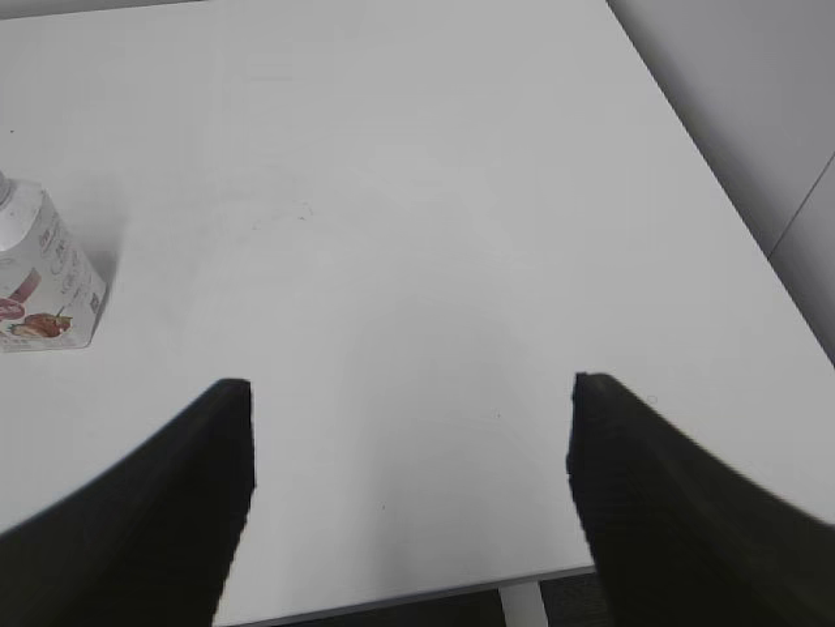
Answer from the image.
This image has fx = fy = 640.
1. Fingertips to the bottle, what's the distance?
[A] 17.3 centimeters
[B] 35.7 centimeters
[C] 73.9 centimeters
[B] 35.7 centimeters
